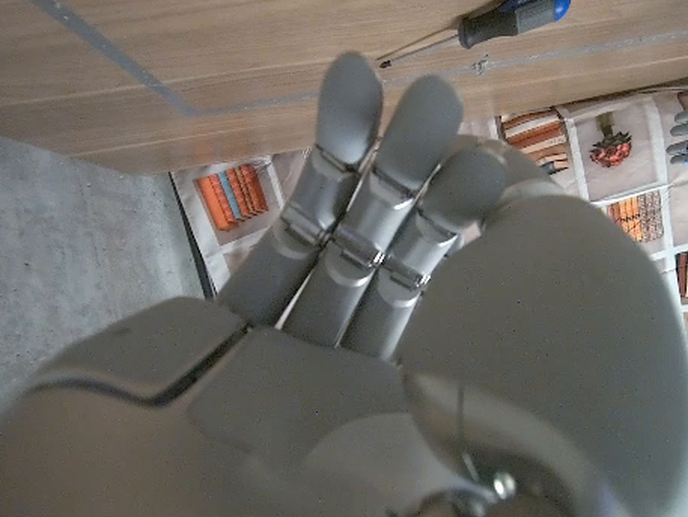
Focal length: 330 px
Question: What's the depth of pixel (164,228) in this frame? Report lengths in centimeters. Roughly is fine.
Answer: 80 centimeters

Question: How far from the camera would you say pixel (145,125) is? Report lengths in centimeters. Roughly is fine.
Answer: 52 centimeters

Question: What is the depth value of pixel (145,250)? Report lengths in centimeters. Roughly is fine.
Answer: 72 centimeters

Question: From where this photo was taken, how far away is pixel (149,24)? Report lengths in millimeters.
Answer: 321 millimeters

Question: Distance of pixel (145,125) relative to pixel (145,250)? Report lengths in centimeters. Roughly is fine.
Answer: 27 centimeters

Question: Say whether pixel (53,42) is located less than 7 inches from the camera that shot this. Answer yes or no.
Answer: no

